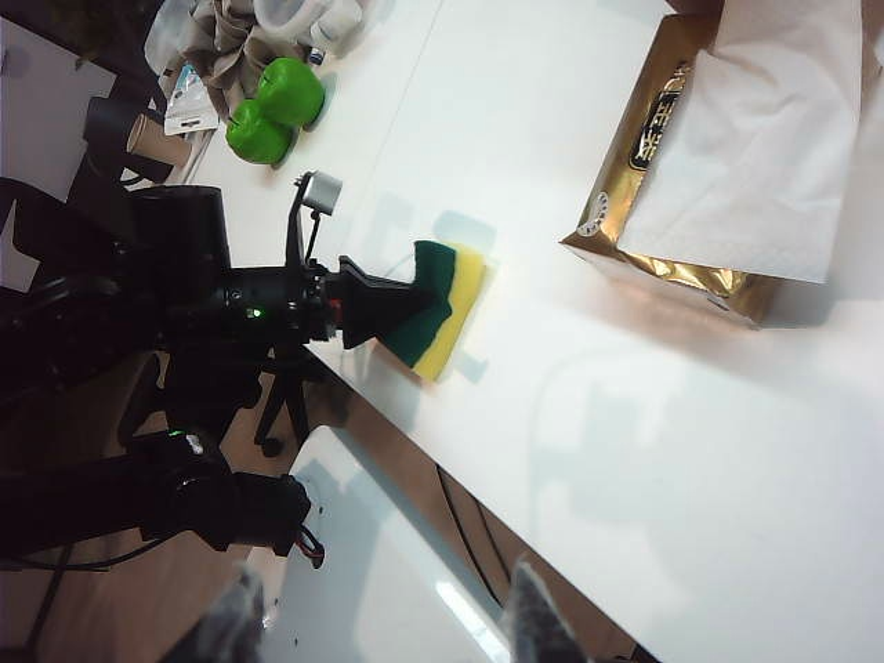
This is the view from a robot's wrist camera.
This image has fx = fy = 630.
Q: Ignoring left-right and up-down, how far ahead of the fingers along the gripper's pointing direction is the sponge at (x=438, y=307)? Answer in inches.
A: 14.4 inches
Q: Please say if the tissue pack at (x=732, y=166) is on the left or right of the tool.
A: Right
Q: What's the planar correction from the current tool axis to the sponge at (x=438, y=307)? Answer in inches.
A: 0.3 inches left; 6.3 inches down
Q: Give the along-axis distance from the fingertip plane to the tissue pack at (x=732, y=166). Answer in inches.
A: 8.4 inches
